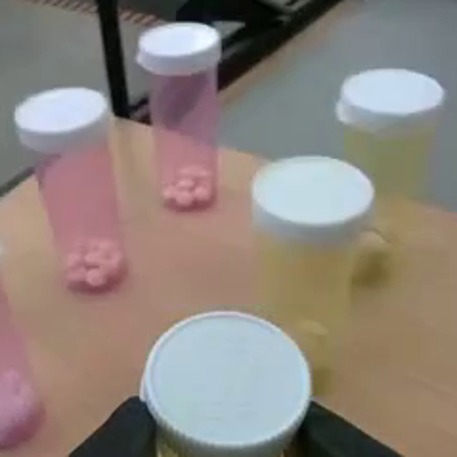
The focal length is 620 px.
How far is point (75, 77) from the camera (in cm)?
227.8
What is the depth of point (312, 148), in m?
0.312
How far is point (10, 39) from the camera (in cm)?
257.0
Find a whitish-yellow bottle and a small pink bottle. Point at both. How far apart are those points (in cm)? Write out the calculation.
Whitish-yellow bottle: pixel (226, 371), depth ≈ 8.7 cm
Small pink bottle: pixel (180, 46), depth ≈ 18.6 cm
Gap in the image plane ≈ 9.0 cm
Depth gap = 18.6 - 8.7 = 9.9 cm
Total distance = √(gap in the image plane² + depth gap²) = √(9.0² + 9.9²) = 13.4 cm
